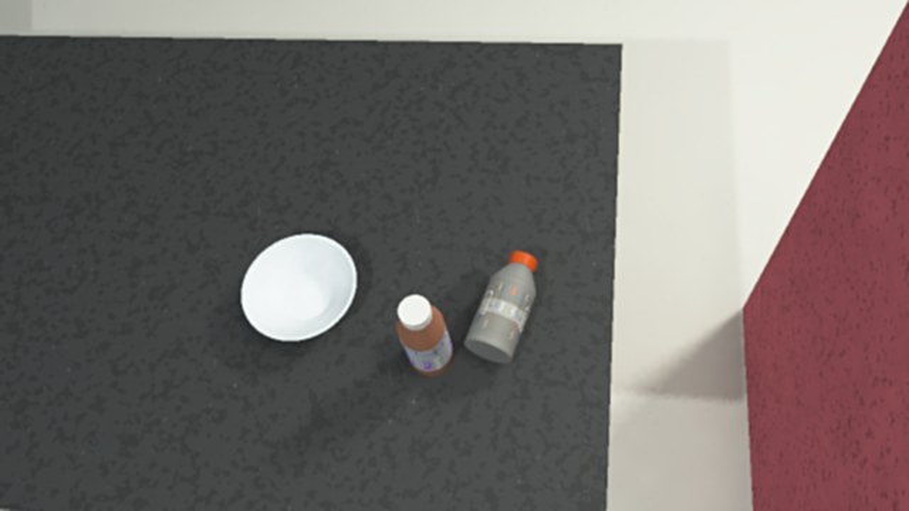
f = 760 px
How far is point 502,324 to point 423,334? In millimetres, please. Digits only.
91
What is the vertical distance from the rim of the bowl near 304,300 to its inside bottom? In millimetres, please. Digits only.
31
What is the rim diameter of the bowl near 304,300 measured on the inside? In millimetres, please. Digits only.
123
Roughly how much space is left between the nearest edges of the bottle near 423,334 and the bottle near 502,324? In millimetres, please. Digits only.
14
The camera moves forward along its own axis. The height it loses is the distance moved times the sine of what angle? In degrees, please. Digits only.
61
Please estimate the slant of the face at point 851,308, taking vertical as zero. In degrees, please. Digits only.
0
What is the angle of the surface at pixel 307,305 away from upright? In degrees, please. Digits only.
90
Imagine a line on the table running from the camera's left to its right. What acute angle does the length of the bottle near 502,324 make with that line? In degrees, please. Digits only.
68
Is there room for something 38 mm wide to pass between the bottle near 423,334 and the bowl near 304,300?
Yes.
